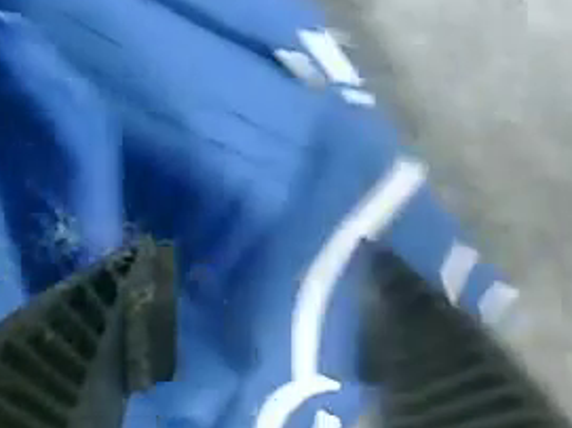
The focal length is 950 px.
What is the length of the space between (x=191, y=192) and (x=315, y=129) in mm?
30

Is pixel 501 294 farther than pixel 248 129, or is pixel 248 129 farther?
pixel 501 294

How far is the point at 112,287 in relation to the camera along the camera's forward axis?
124 mm

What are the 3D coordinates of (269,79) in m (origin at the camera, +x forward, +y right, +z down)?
(0.194, -0.003, -0.028)

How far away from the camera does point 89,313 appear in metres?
0.118

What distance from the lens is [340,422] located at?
22.1 centimetres

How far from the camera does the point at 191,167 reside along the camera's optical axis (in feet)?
0.659

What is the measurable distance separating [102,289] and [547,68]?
0.451 ft

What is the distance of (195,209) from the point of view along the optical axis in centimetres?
20.3

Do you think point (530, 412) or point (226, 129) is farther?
point (226, 129)

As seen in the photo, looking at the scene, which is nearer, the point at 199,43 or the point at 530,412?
the point at 530,412

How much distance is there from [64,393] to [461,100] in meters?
0.143

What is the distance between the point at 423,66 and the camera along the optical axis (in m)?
0.219

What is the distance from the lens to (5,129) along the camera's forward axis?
18.4cm

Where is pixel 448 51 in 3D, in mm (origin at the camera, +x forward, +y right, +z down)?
(219, 38, -38)

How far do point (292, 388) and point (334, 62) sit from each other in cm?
7.1

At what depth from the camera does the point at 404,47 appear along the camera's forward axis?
0.712 ft

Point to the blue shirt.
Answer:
(36, 70)
